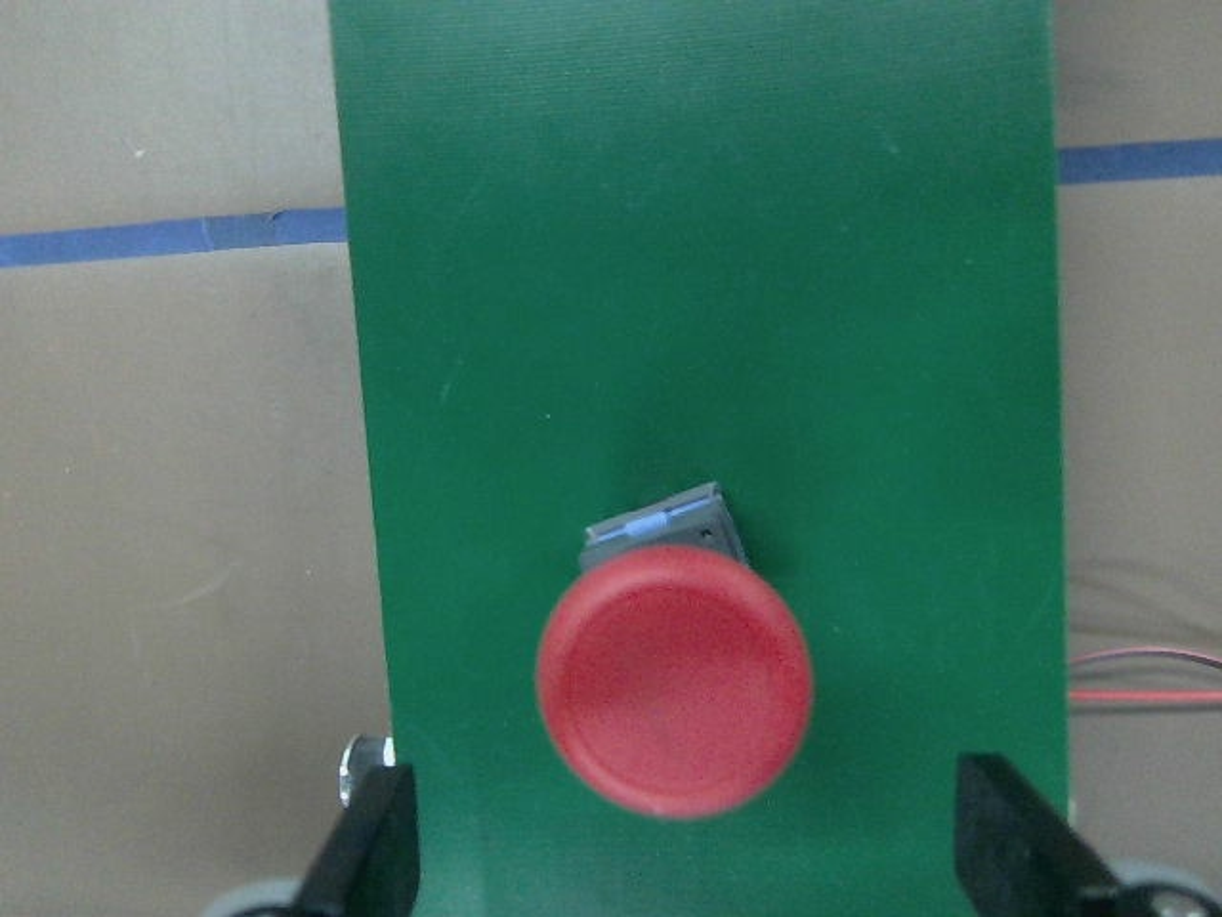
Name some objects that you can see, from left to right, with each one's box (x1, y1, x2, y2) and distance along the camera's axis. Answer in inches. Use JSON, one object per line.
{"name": "blue tape strip", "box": [0, 208, 348, 267], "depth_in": 10.8}
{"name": "red round button", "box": [537, 546, 813, 818], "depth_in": 6.0}
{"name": "blue tape strip", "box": [1060, 139, 1222, 185], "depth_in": 9.5}

